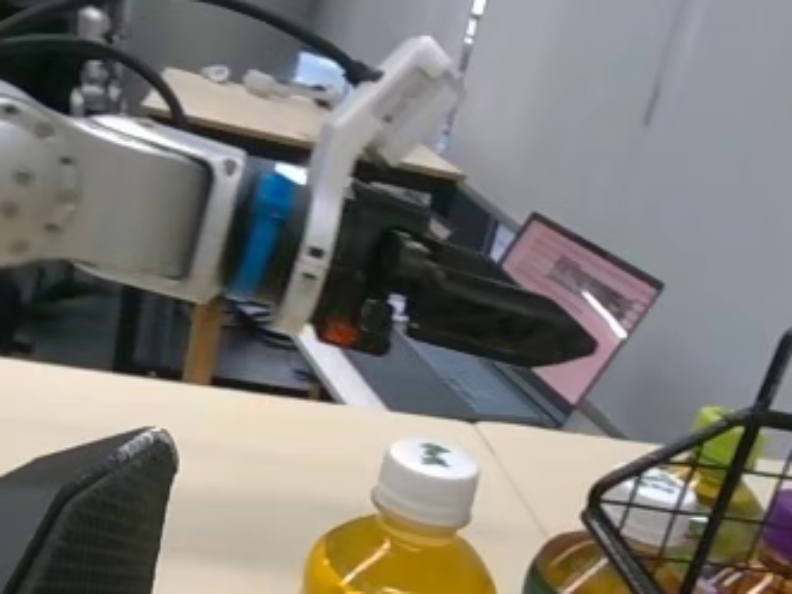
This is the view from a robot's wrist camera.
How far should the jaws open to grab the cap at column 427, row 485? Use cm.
3.0 centimetres

